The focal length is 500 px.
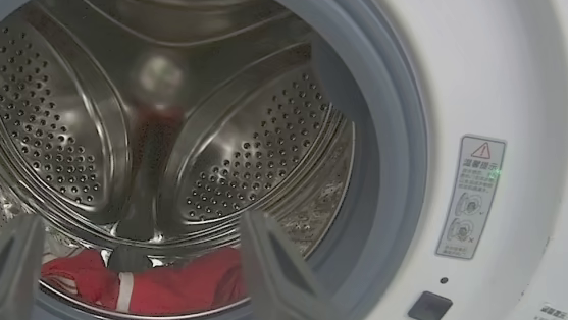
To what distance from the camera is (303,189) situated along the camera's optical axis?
774mm

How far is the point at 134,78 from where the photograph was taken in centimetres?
65.9

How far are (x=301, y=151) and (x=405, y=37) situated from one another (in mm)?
470

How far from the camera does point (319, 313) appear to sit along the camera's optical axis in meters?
0.081

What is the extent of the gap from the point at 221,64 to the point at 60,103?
0.755 ft

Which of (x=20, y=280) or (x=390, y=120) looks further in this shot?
(x=390, y=120)

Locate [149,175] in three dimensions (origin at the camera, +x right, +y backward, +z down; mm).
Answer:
(-197, -722, 23)

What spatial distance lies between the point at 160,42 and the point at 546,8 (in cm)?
45.8

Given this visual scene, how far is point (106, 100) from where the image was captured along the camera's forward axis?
2.169 feet

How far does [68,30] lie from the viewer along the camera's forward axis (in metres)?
0.615

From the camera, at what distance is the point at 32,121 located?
2.170 ft

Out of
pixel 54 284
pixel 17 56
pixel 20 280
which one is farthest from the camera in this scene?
pixel 17 56

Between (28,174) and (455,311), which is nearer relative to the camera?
(455,311)

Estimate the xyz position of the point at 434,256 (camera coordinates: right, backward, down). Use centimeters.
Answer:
(9.7, -36.3, 6.5)

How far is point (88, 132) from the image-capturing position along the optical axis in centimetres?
68.1

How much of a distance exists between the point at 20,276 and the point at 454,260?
1.078 feet

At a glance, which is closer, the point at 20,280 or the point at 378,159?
the point at 20,280

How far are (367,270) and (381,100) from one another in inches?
4.62

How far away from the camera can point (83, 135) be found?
26.82 inches

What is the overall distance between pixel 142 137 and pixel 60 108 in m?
0.123

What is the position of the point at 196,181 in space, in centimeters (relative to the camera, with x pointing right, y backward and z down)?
(-13.1, -74.8, 3.3)

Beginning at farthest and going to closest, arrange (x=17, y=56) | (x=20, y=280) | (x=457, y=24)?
(x=17, y=56)
(x=457, y=24)
(x=20, y=280)

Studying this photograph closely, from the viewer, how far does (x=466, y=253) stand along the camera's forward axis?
366 millimetres
